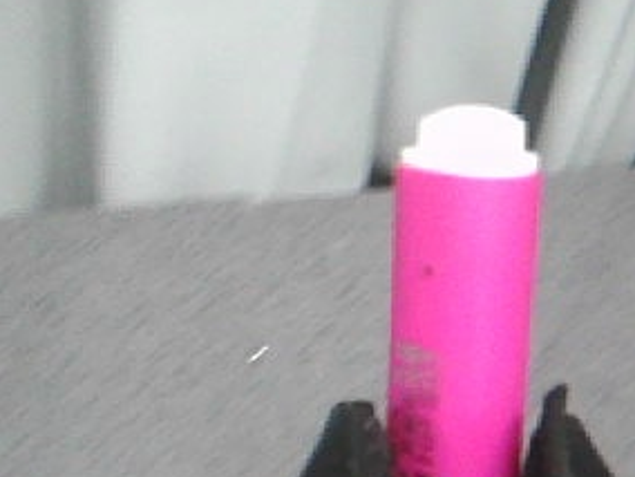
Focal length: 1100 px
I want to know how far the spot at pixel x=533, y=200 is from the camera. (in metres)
The camera is 0.110 metres from the spot at pixel x=533, y=200.
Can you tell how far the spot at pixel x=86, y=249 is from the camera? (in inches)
It's 18.4 inches away.
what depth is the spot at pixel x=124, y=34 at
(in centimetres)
About 44.4 centimetres.
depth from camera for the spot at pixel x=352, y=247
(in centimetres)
Roughly 50.3 centimetres.
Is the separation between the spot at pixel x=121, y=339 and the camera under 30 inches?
Yep.
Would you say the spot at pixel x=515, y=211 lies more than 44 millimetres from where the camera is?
Yep.
